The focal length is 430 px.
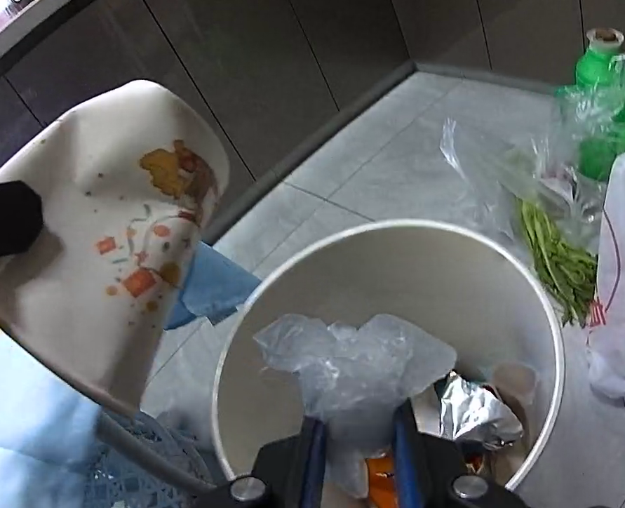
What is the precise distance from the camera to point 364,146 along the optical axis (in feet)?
3.890

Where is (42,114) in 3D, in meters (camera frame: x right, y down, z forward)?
(-0.578, -0.306, 0.754)

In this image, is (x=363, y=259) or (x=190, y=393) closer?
(x=363, y=259)

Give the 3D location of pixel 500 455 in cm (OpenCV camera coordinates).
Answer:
(15.4, 16.6, 30.5)

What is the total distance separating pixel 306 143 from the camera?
1233 mm

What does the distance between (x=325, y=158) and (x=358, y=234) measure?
977mm

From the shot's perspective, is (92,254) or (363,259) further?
(363,259)

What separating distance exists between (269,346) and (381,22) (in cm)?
134.0

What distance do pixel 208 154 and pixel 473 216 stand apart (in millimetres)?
832

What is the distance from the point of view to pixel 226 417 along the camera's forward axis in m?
0.236

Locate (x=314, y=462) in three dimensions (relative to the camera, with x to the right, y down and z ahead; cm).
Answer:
(0.0, 4.6, 8.8)

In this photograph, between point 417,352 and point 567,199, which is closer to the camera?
point 417,352

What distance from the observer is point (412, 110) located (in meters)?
1.217

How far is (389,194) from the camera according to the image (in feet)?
3.320

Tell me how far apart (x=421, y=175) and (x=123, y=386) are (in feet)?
3.256

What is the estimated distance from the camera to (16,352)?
0.634 feet

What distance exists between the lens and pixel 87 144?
0.108 metres

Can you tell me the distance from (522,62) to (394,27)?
1.430ft

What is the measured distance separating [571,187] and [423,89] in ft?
2.527

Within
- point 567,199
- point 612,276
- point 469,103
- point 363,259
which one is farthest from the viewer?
point 469,103

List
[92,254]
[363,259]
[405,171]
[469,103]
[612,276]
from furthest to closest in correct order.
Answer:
[469,103]
[405,171]
[612,276]
[363,259]
[92,254]

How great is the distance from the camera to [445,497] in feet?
0.233

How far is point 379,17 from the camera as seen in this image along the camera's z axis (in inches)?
47.02
